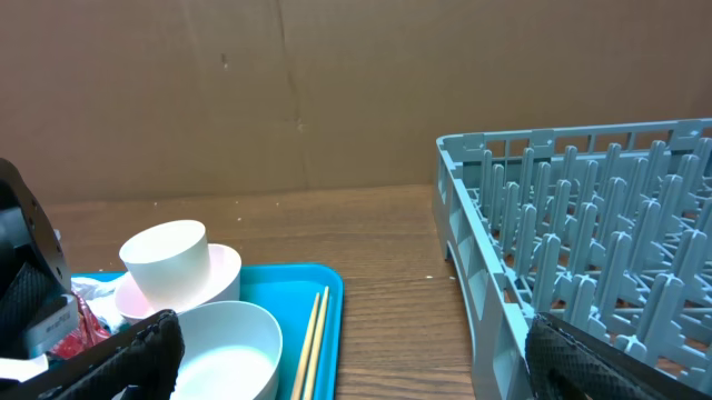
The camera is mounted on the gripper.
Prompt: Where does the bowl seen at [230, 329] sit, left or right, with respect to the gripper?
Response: Left

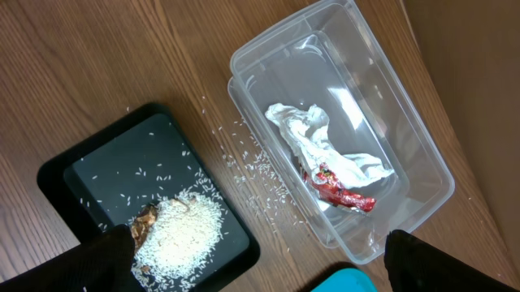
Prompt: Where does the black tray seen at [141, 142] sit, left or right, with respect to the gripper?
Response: Left

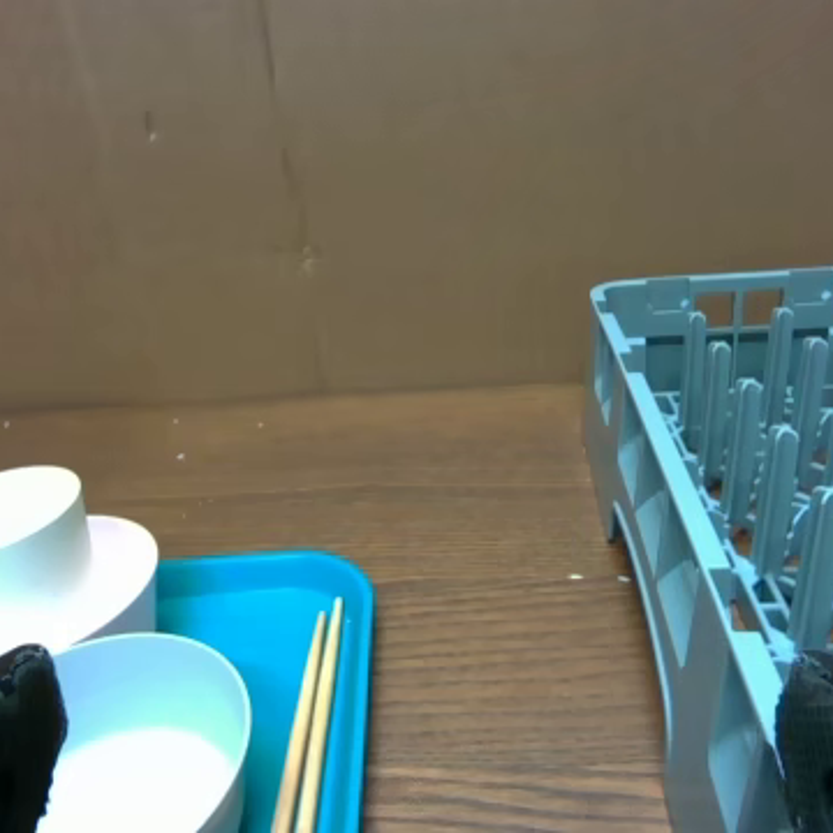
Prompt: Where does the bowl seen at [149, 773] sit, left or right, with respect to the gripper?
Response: Left

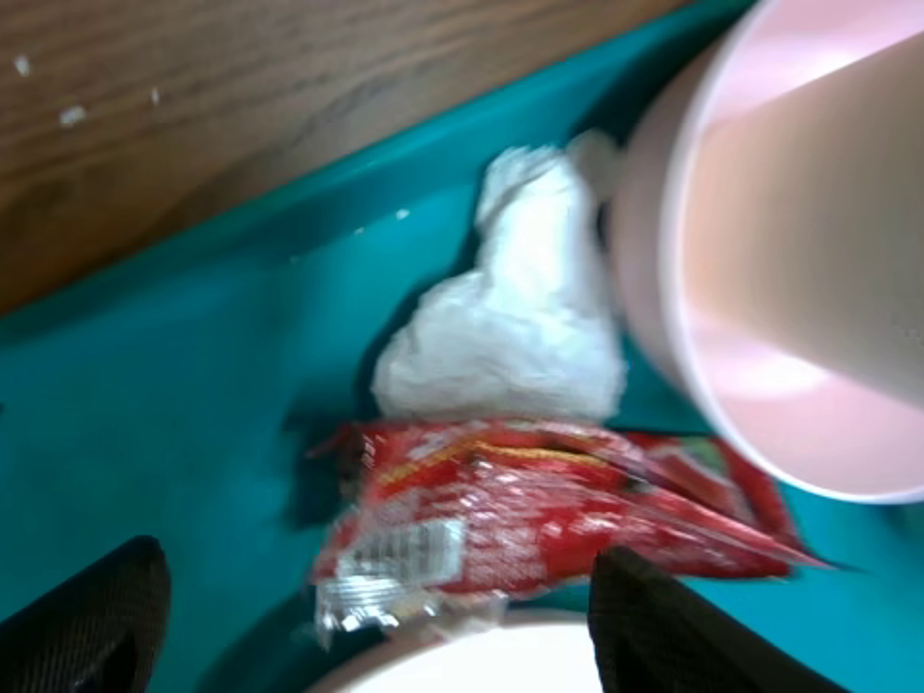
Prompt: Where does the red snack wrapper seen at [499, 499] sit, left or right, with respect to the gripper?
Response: Right

